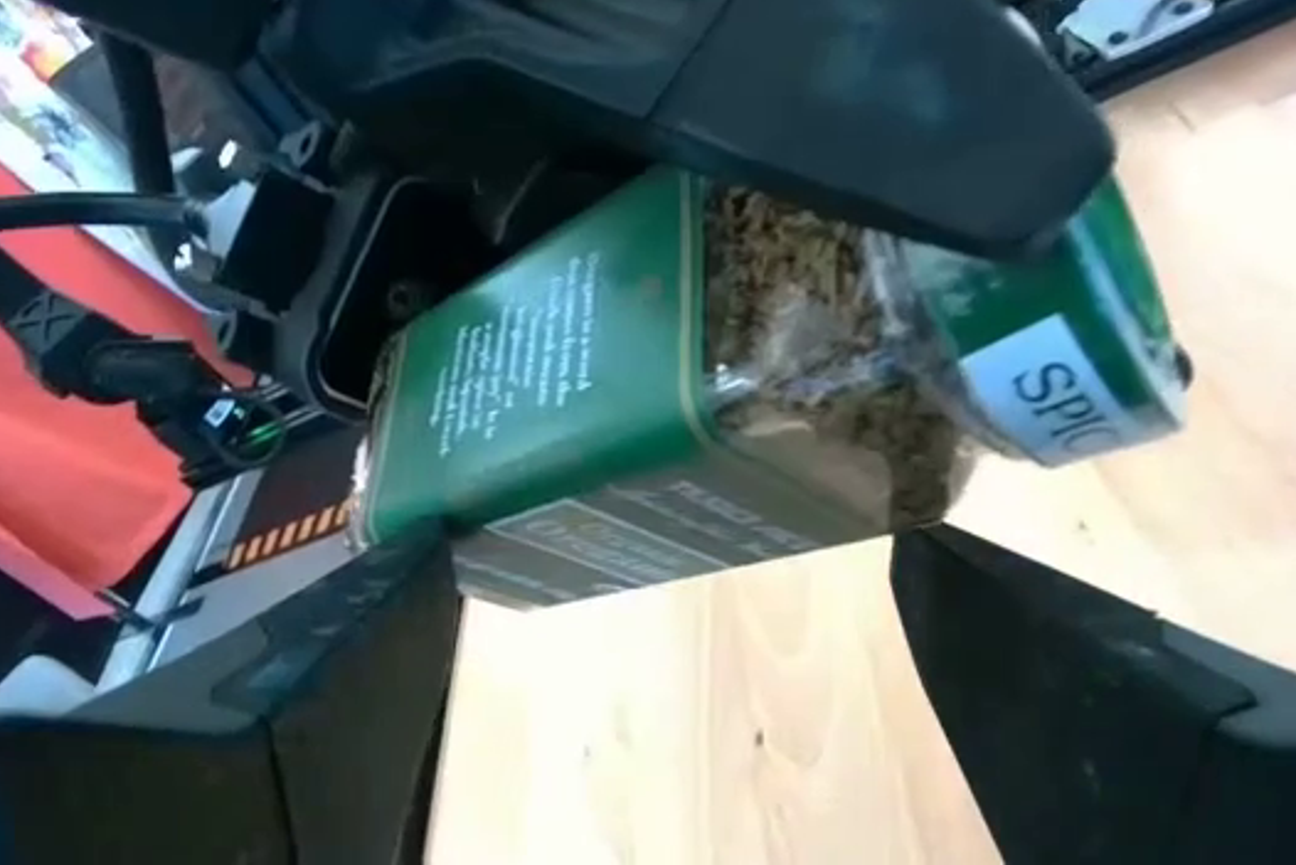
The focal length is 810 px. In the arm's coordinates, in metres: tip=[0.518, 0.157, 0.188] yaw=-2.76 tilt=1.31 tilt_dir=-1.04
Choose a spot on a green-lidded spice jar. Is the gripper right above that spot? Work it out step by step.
Green-lidded spice jar: pixel (755, 383)
Where the gripper would land: (682, 558)
Error right in the picture ≈ 0.022 m
Error up in the picture ≈ -0.014 m (measured in the arm's xy plane; from this camera angle, the point appears above the landing spot)
Picture right, in the arm's axes = (cos(yaw), sin(yaw)) = (cos(-2.76), sin(-2.76)) = (-0.928, -0.372)
Picture up, in the arm's axes = (-sin(yaw), cos(yaw)) = (0.372, -0.928)
Move = error right * picture right + error up * picture up = 0.022 * (-0.928, -0.372) + (-0.014) * (0.372, -0.928) = (-0.026, 0.005) m
Goal = tip + move = (0.518, 0.157) + (-0.026, 0.005) = (0.492, 0.162) m
Distance to move = sqrt((-0.026)^2 + 0.005^2) = 0.026 m
Lined up (within 0.02 m)? 0.026 >= 0.02, so no
